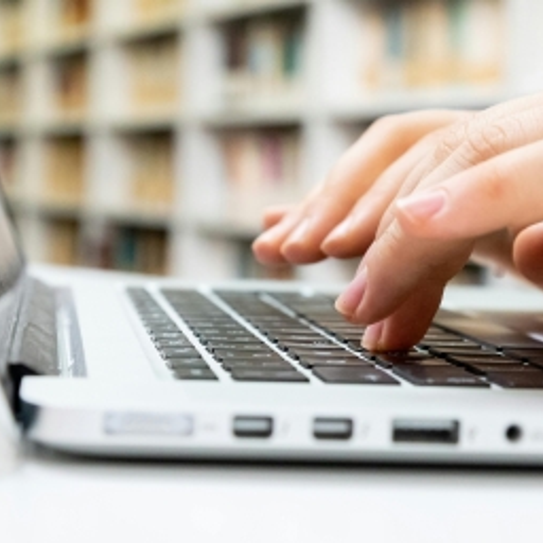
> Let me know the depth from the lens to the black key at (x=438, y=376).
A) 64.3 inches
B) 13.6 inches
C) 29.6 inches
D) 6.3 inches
B) 13.6 inches
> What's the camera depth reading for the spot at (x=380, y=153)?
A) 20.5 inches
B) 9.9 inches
A) 20.5 inches
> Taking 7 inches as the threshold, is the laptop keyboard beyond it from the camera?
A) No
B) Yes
B) Yes
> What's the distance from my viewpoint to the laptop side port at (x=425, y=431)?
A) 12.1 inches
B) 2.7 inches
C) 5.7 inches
A) 12.1 inches
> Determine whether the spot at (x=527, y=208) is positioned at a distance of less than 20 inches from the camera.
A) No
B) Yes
B) Yes
